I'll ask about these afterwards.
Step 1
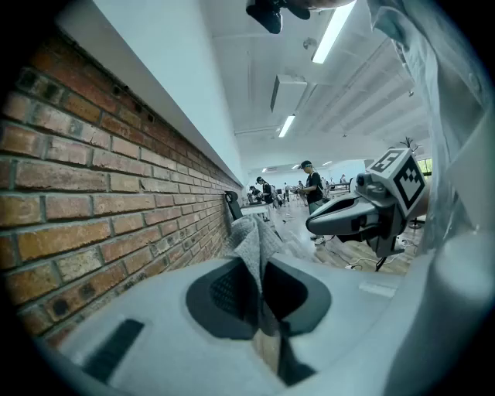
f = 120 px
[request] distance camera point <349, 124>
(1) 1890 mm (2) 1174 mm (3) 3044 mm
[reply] (3)
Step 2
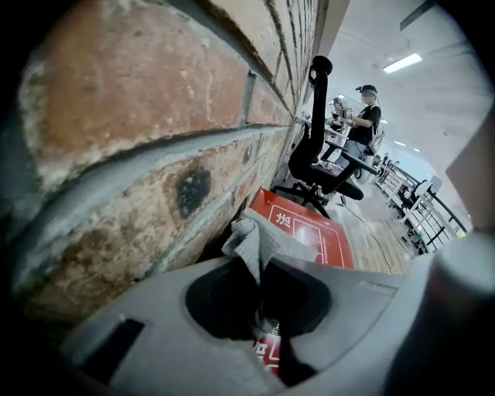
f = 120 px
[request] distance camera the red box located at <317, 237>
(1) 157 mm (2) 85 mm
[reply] (1)
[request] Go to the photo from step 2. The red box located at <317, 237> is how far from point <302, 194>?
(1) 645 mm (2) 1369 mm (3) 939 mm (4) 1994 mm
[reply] (3)
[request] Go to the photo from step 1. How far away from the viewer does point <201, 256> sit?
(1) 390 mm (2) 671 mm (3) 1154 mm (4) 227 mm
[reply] (2)
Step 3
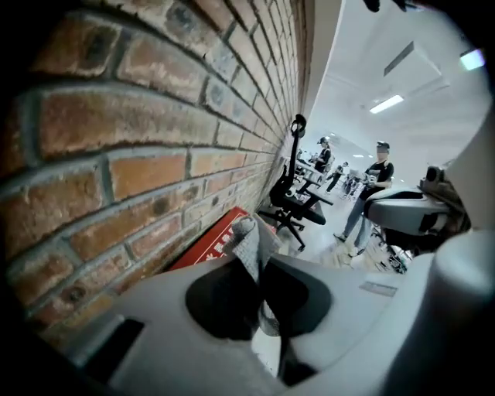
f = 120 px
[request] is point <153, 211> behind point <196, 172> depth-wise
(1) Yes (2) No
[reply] (2)
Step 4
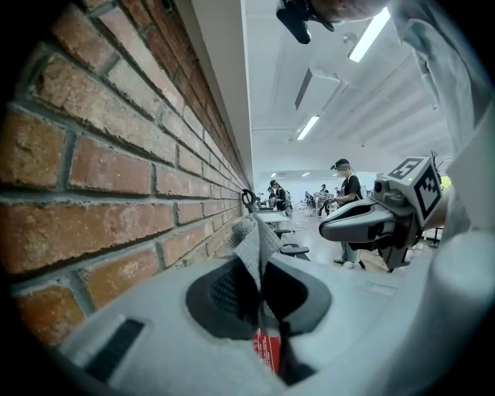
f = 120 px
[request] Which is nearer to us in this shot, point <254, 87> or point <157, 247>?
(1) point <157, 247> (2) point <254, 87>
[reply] (1)
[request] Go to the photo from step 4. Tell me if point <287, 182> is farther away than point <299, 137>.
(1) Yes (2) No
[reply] (1)
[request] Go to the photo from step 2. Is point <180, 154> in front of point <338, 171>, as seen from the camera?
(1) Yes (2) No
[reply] (1)
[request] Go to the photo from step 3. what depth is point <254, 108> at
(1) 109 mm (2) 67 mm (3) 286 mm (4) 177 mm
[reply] (3)
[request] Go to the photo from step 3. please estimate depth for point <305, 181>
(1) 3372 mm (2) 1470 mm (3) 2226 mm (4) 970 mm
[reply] (2)
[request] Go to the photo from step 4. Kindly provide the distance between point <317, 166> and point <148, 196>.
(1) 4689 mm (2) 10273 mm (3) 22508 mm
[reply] (1)
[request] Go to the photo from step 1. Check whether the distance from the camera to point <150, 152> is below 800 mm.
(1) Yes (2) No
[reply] (1)
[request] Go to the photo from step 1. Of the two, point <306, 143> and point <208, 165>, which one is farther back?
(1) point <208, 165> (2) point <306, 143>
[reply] (2)
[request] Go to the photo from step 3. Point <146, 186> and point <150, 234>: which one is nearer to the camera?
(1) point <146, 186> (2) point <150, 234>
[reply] (1)
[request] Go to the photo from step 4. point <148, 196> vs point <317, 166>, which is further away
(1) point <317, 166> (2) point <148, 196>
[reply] (1)
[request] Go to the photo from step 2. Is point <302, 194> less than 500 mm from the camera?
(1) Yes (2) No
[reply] (2)
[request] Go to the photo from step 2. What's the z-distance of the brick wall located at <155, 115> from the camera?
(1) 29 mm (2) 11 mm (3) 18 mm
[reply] (1)
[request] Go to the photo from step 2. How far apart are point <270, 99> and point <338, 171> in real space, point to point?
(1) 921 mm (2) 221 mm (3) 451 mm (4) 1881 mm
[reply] (1)
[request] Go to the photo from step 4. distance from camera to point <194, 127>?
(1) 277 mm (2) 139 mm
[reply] (1)
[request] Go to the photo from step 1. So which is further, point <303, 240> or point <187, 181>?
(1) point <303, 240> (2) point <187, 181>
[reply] (1)
